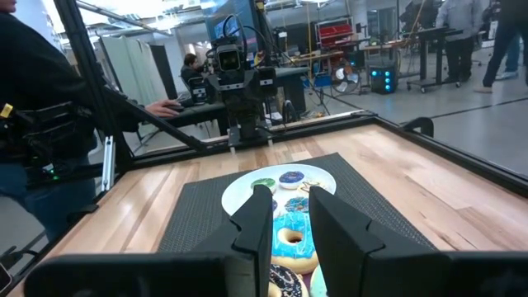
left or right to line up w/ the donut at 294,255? right
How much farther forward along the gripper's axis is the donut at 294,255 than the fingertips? 13.9 centimeters
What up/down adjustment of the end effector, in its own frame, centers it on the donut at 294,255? down 15.6 centimeters
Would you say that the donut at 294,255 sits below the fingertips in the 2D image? yes
